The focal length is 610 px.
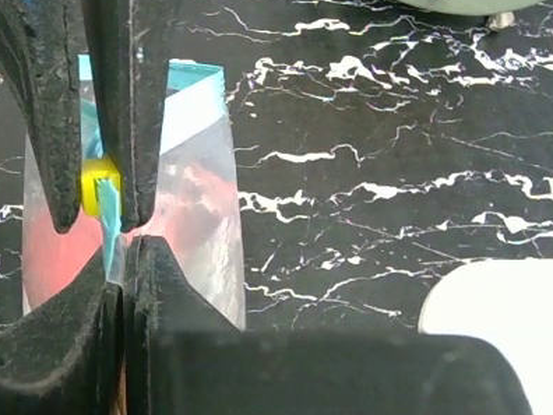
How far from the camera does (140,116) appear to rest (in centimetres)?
11.1

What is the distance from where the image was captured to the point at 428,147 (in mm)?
536

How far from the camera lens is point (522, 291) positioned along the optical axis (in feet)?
1.031

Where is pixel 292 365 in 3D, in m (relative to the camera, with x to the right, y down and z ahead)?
(0.001, 0.009, 0.035)

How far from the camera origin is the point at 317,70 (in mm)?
546

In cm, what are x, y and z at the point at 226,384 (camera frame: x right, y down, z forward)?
(-0.3, 1.0, 3.5)

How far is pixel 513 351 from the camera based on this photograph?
0.297 m

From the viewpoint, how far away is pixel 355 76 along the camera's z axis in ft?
1.820

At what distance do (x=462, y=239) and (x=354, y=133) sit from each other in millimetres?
118

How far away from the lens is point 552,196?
0.544 metres

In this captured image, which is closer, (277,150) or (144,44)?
(144,44)

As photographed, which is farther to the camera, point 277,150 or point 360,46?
point 360,46

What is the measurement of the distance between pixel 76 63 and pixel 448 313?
0.238 m

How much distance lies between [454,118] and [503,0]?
11.6 cm

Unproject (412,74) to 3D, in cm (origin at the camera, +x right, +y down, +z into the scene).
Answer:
(11.9, -12.1, 57.1)

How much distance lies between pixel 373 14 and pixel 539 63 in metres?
0.163

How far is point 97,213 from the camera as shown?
119 mm

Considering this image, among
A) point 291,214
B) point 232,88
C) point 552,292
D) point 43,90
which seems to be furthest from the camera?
point 232,88

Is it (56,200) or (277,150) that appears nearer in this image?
(56,200)

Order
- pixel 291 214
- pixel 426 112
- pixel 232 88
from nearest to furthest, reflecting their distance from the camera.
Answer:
pixel 291 214 < pixel 232 88 < pixel 426 112

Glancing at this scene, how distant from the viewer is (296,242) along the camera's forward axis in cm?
46.1

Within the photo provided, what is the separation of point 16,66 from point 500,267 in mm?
260
